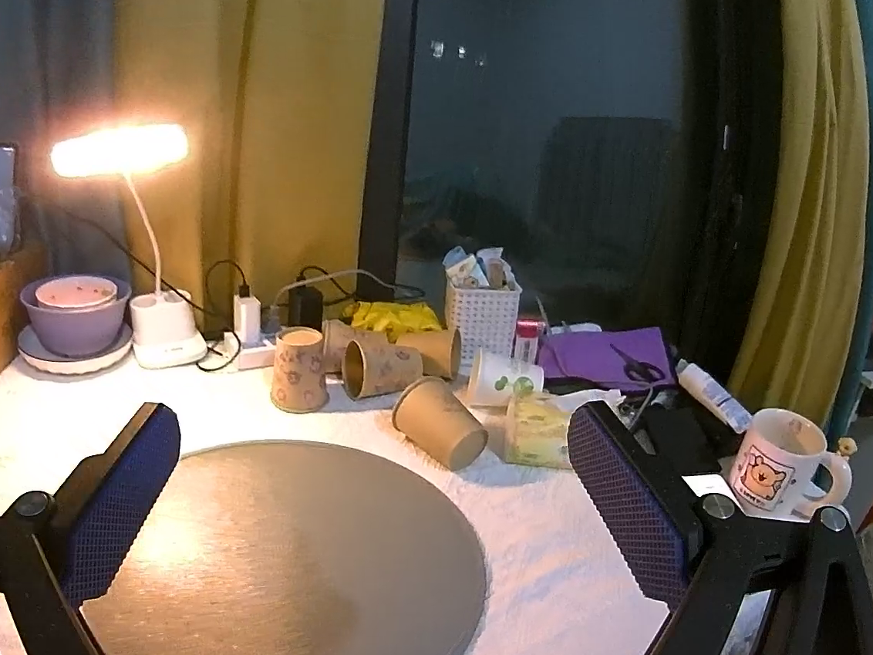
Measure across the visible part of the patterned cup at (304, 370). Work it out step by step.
Physical size ≈ 5.8 cm
Opposite edges: (273, 370), (324, 370)
Size in pixels = 324 − 273 = 51 px
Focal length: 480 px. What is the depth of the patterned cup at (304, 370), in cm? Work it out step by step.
Distance from the camera = focal length × physical size ÷ size in pixels = 480 × 5.8 ÷ 51 = 54.6 cm
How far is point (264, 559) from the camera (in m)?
0.30
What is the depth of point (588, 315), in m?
1.00
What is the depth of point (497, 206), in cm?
84.1
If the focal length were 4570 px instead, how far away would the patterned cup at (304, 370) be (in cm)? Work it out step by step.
Distance from the camera = focal length × physical size ÷ size in pixels = 4570 × 5.8 ÷ 51 = 519.7 cm
